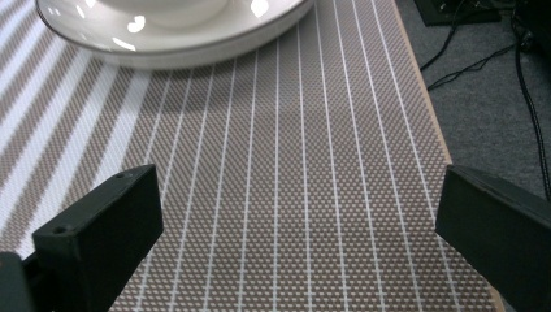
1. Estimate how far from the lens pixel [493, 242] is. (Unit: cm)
6.9cm
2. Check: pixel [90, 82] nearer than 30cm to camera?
yes
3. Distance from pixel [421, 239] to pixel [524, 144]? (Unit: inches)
40.8in
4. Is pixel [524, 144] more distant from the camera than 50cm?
yes
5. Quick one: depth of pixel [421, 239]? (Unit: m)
0.111m
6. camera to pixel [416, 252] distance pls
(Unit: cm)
10.9cm
